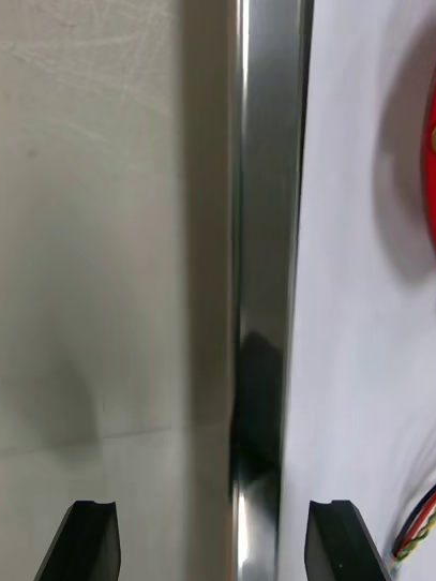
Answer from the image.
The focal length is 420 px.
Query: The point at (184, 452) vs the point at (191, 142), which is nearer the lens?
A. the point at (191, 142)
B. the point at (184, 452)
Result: A
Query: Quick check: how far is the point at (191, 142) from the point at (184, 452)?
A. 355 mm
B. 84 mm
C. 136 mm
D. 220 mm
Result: B
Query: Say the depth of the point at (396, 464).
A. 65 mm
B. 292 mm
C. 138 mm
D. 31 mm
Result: C
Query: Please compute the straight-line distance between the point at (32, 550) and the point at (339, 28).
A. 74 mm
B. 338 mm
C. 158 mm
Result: C
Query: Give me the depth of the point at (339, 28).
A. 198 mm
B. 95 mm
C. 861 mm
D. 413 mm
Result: B
